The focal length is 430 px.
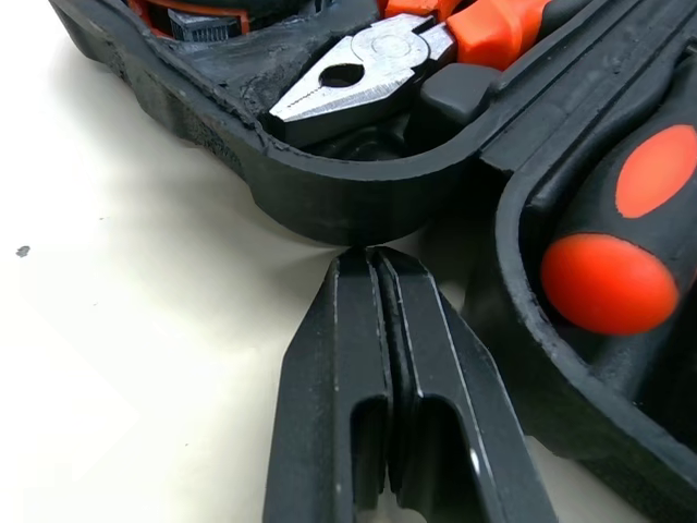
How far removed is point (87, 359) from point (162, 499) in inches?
1.36

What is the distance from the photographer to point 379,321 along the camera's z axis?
65 millimetres

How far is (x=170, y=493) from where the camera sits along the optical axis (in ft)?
0.254

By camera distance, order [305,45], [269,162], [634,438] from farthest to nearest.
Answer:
[305,45] > [269,162] > [634,438]

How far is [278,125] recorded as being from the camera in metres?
0.091

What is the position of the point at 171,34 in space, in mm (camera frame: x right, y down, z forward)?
(-49, -63, 117)

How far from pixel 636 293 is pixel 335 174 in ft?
0.171

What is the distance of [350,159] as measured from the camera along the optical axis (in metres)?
0.100

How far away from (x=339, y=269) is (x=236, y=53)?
64 mm

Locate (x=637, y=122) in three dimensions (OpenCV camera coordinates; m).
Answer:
(0.061, -0.030, 0.090)

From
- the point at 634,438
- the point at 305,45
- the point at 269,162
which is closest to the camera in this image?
the point at 634,438

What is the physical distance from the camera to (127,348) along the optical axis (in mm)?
92

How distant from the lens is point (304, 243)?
4.23 inches

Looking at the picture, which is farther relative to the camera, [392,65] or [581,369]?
[392,65]

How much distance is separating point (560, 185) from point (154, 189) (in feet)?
0.329

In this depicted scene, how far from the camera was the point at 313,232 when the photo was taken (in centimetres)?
9.0

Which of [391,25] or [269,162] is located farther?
[391,25]

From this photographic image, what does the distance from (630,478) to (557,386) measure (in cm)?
2.0

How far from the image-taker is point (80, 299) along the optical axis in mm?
98

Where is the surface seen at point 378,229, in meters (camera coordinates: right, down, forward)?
(0.006, -0.006, 0.087)

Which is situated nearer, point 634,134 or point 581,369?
point 581,369

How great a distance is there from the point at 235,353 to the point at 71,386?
3.4 centimetres

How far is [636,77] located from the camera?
0.095 meters
